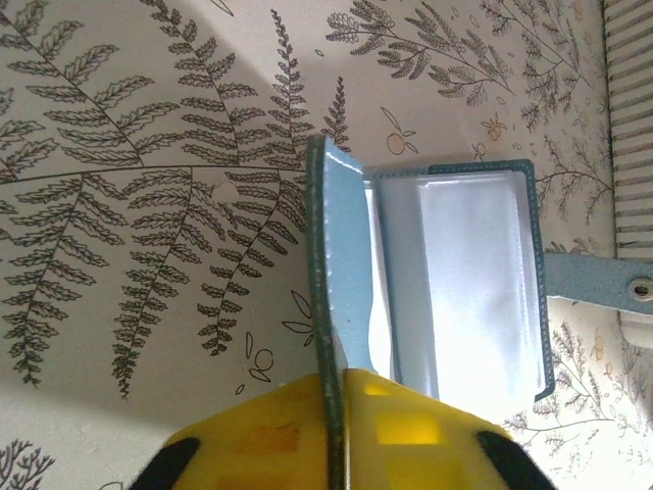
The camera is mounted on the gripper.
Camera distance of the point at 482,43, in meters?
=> Roughly 0.178m
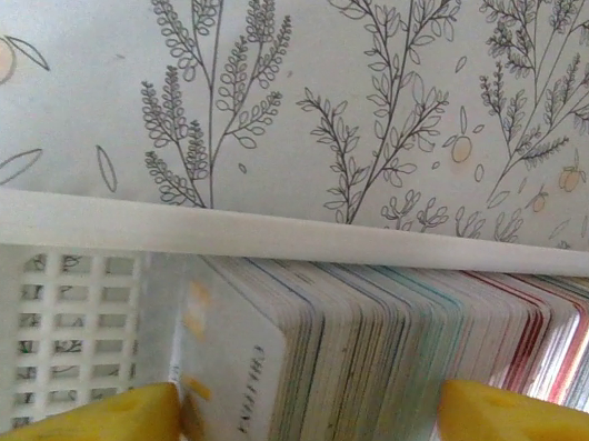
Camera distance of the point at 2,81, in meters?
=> Roughly 0.089m
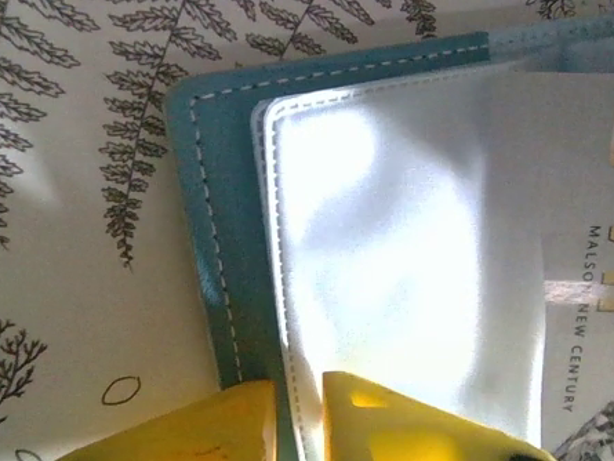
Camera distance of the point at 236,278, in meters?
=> Roughly 0.088m
